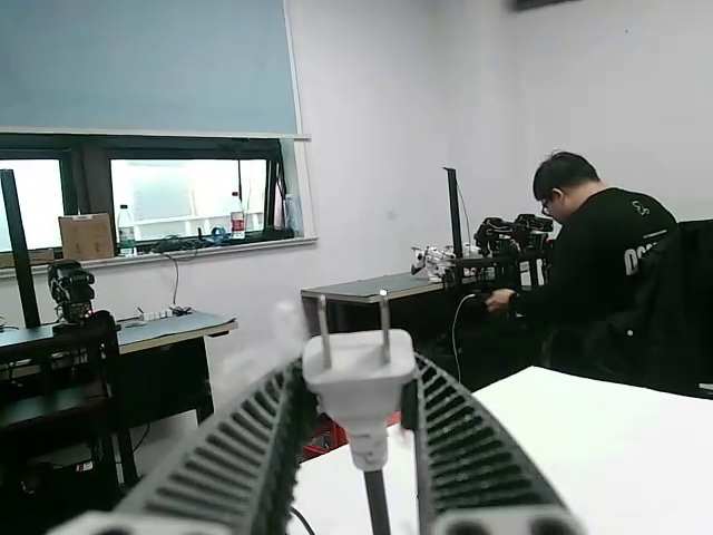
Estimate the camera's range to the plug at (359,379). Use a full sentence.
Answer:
The plug at (359,379) sits 109 mm from the camera.
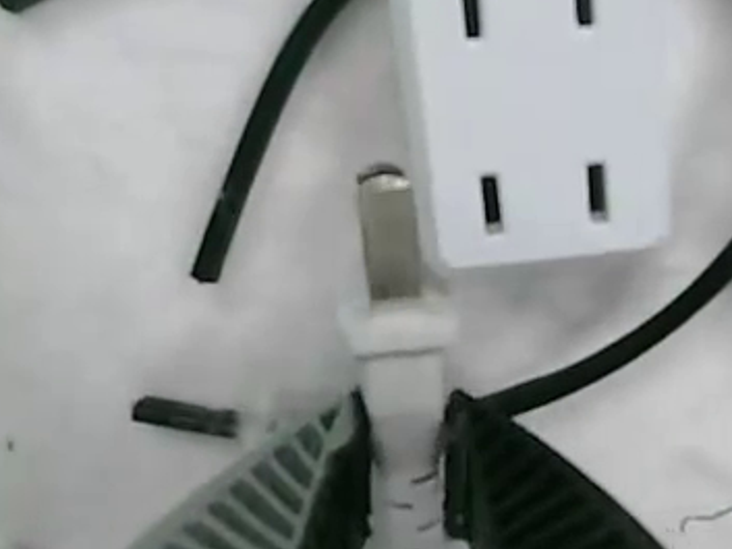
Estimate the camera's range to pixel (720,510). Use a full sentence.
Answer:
Pixel (720,510) sits 132 mm from the camera.
